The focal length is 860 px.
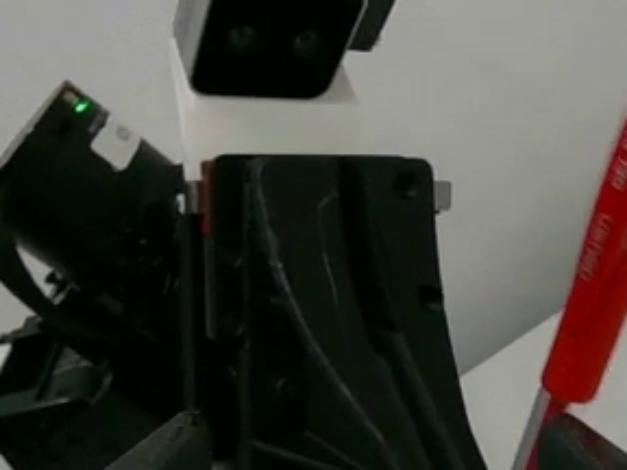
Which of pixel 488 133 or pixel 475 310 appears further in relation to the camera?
pixel 475 310

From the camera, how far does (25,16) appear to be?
72.4 centimetres

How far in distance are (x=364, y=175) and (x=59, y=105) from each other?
11.4cm

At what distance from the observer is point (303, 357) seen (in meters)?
0.214

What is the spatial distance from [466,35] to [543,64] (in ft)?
0.306

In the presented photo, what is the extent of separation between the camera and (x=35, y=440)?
335 millimetres

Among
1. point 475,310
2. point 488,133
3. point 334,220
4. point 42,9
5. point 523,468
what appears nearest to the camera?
point 523,468

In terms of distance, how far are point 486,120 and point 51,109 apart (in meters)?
0.656

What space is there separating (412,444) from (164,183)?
0.148 meters

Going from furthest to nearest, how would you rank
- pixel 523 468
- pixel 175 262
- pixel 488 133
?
1. pixel 488 133
2. pixel 175 262
3. pixel 523 468

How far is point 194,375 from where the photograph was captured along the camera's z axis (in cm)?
23.9

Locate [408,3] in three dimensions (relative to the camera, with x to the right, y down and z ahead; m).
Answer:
(0.090, -0.215, 0.814)

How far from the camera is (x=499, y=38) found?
853 millimetres

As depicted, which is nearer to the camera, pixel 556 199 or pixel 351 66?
pixel 351 66

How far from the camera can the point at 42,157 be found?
28.1cm

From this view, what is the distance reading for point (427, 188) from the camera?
9.39 inches

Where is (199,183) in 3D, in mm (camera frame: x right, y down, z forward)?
(-30, -13, 233)

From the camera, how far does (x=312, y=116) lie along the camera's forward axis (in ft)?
0.808

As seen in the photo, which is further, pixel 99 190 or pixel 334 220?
pixel 99 190

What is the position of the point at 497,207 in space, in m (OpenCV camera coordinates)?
(0.200, -0.029, 0.924)

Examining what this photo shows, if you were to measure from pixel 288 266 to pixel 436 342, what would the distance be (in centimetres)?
4.2

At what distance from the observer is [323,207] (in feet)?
0.732

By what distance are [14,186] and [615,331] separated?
8.23 inches
